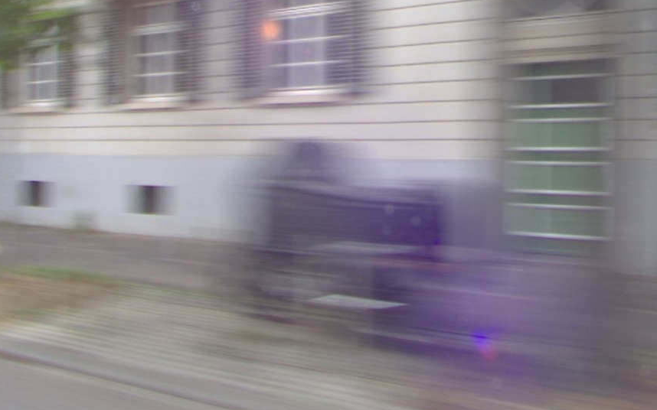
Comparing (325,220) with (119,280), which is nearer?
(325,220)

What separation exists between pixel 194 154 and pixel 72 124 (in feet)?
10.1

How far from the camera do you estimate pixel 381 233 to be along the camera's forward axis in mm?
5202

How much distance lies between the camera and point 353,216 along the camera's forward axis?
5342 mm

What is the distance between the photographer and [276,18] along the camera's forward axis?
36.0 feet

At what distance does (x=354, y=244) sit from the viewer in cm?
541

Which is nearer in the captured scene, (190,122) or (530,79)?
(530,79)

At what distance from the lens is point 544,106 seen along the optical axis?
9.28 metres

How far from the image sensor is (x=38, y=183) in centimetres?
1432

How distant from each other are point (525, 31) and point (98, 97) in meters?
7.55

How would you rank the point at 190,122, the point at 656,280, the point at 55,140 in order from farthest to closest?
the point at 55,140, the point at 190,122, the point at 656,280

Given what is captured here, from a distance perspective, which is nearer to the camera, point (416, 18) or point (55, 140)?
point (416, 18)

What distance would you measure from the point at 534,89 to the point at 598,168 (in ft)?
18.2

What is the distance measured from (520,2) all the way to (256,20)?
12.6ft

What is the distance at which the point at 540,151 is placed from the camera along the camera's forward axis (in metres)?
9.32

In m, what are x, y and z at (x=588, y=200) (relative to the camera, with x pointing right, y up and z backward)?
(1.46, 0.03, -4.15)

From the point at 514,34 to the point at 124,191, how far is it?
701 cm

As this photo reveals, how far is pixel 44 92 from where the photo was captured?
1681 cm

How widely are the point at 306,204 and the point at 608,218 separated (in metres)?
2.26

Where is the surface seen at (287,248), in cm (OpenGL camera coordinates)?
(-31, -31, -587)

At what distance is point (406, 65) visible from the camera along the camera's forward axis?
31.6ft

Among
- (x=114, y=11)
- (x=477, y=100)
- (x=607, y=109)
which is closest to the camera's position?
(x=607, y=109)

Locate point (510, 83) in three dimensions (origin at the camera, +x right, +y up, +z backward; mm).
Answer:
(2313, 1475, -9348)
